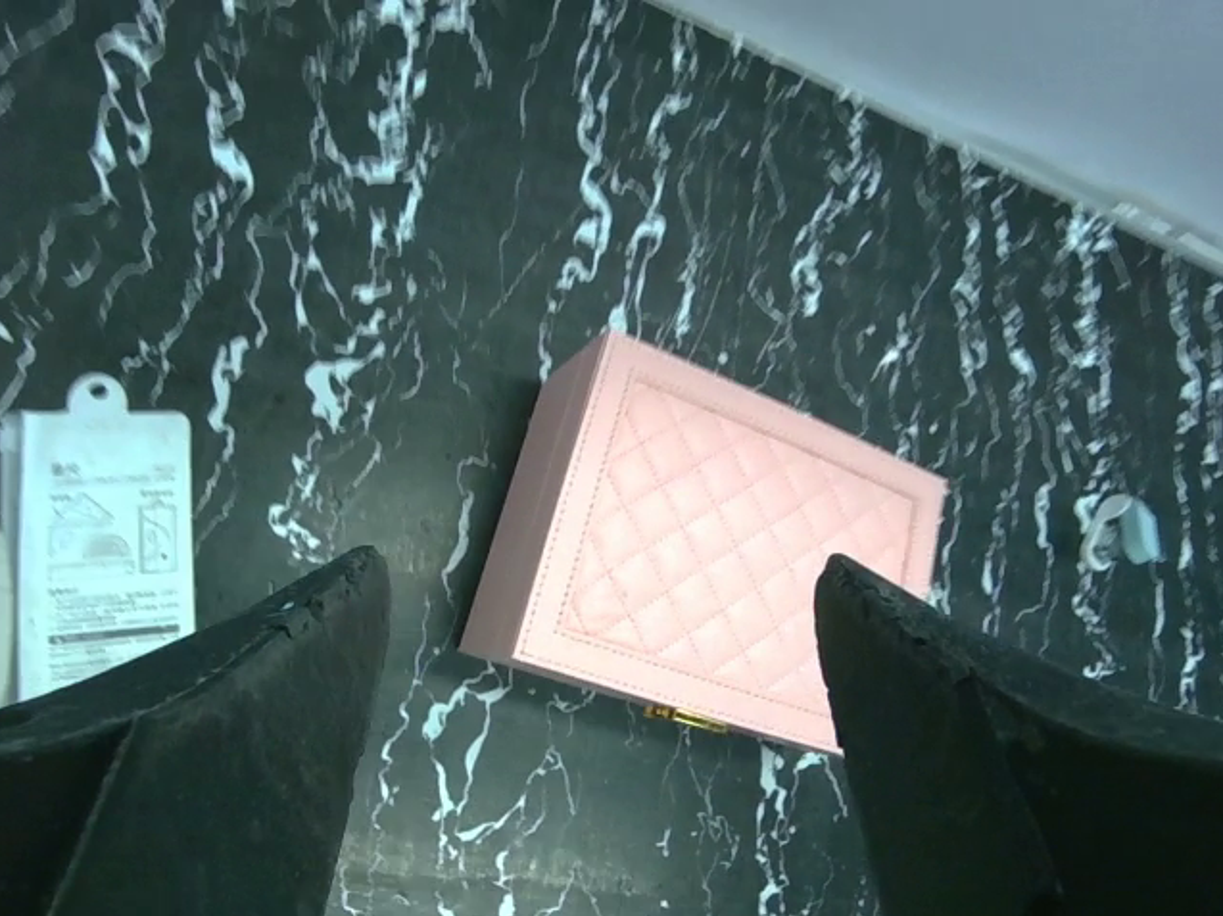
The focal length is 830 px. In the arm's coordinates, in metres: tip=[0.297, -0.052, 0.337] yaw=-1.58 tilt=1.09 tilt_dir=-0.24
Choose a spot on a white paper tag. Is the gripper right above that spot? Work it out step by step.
White paper tag: pixel (93, 459)
Where the gripper would land: (359, 592)
Offset right in the picture ≈ -0.133 m
Offset up in the picture ≈ 0.063 m
Picture right, in the arm's axes = (cos(yaw), sin(yaw)) = (cos(-1.58), sin(-1.58)) = (-0.009, -1.000)
Picture up, in the arm's axes = (-sin(yaw), cos(yaw)) = (1.000, -0.009)
Move = offset right · picture right + offset up · picture up = -0.133 · (-0.009, -1.000) + 0.063 · (1.000, -0.009) = (0.064, 0.132) m
Goal = tip + move = (0.297, -0.052) + (0.064, 0.132) = (0.361, 0.080) m
Distance to move = √(0.064² + 0.132²) = 0.147 m
Lined up (within 0.02 m)? 0.147 ≥ 0.02, so no
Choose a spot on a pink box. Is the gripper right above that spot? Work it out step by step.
Pink box: pixel (692, 490)
Where the gripper would land: (359, 592)
Offset right in the picture ≈ 0.148 m
Offset up in the picture ≈ 0.051 m
Picture right, in the arm's axes = (cos(yaw), sin(yaw)) = (cos(-1.58), sin(-1.58)) = (-0.009, -1.000)
Picture up, in the arm's axes = (-sin(yaw), cos(yaw)) = (1.000, -0.009)
Move = offset right · picture right + offset up · picture up = 0.148 · (-0.009, -1.000) + 0.051 · (1.000, -0.009) = (0.050, -0.148) m
Goal = tip + move = (0.297, -0.052) + (0.050, -0.148) = (0.347, -0.200) m
Distance to move = √(0.050² + (-0.148)²) = 0.156 m
Lined up (within 0.02 m)? 0.156 ≥ 0.02, so no
